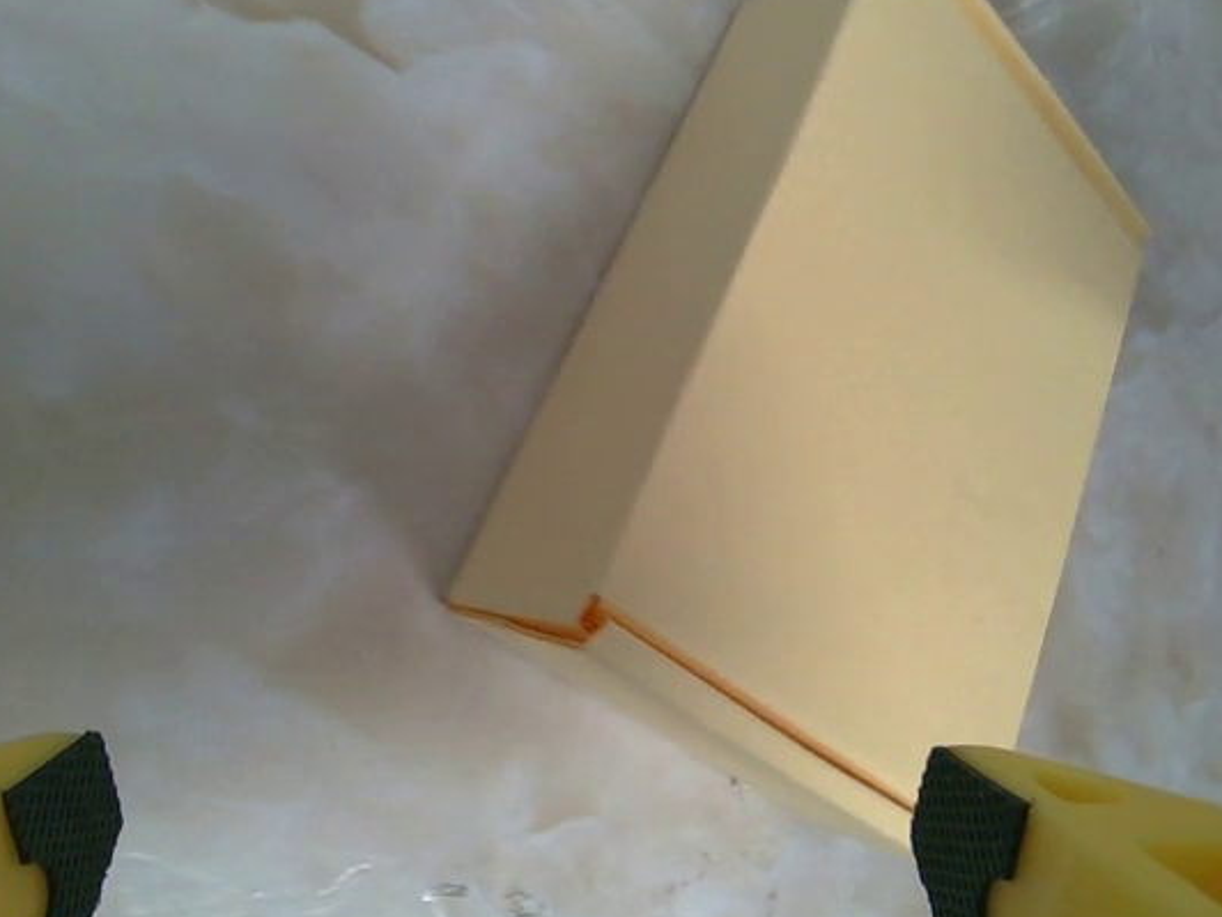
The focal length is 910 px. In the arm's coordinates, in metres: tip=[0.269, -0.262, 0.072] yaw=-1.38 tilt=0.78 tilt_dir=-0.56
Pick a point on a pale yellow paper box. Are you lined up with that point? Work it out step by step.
Pale yellow paper box: at (782, 518)
Where the gripper would land if lowered vertically: (308, 697)
Gap right in the image ≈ 0.060 m
Gap up in the image ≈ 0.029 m
Image right, in the arm's axes = (cos(yaw), sin(yaw)) = (cos(-1.38), sin(-1.38)) = (0.190, -0.982)
Image up, in the arm's axes = (-sin(yaw), cos(yaw)) = (0.982, 0.190)
Move = gap right × image right + gap up × image up = 0.060 × (0.190, -0.982) + 0.029 × (0.982, 0.190) = (0.040, -0.053) m
Goal = tip + move = (0.269, -0.262) + (0.040, -0.053) = (0.309, -0.315) m
Length of the move = √(0.040² + (-0.053)²) = 0.066 m
Lined up (within 0.02 m)? 0.066 ≥ 0.02, so no
